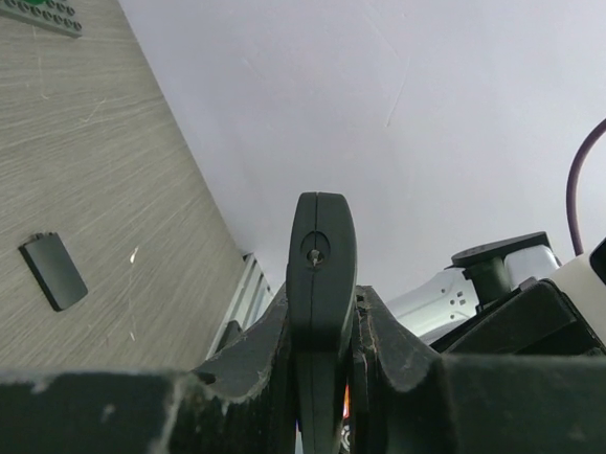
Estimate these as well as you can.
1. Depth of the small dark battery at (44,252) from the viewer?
0.342 meters.
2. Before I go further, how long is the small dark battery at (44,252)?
0.061 meters.
